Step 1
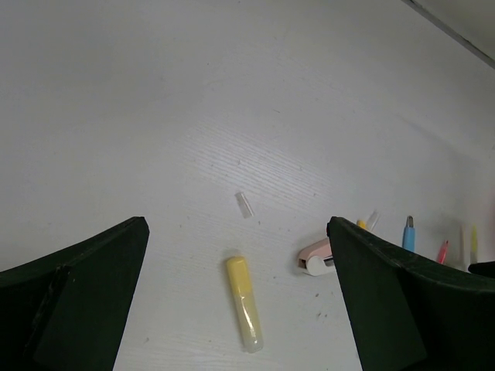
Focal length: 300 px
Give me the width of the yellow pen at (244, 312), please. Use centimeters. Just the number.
2.4
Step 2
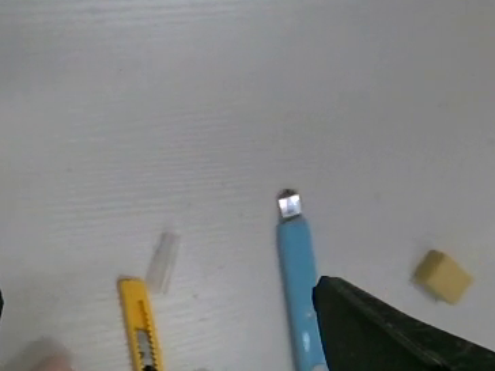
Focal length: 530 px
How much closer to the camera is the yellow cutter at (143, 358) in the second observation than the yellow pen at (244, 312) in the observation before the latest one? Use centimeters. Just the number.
6.9
